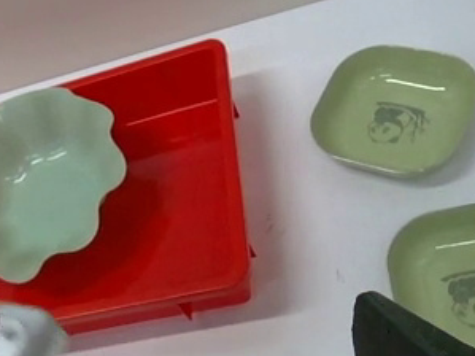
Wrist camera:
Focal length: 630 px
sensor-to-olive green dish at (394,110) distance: 63.0 centimetres.
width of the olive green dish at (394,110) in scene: 14.4 centimetres.
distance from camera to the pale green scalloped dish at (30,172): 72.3 centimetres.
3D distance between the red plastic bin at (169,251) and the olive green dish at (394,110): 27.0 centimetres.
